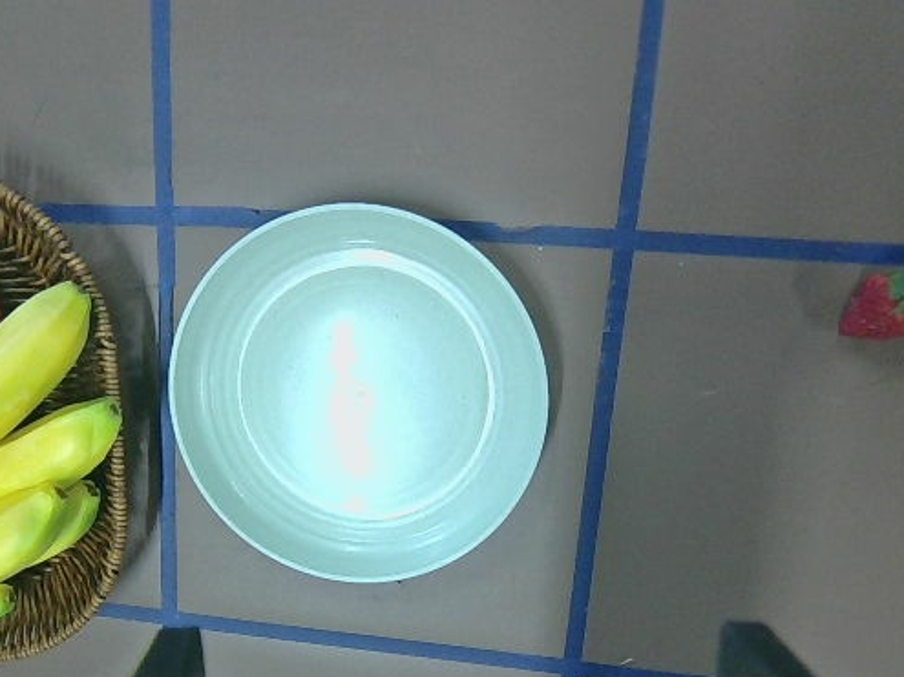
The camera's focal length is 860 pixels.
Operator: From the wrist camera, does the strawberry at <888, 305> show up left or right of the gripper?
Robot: right
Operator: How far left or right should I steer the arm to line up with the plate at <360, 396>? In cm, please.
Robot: left 3.7 centimetres
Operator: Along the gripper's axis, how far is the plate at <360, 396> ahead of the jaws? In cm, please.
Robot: 29.7 centimetres
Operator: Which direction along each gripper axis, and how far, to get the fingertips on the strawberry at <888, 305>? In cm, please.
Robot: right 20.2 centimetres; up 4.9 centimetres; forward 24.1 centimetres
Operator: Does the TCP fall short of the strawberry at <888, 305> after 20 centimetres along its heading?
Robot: yes
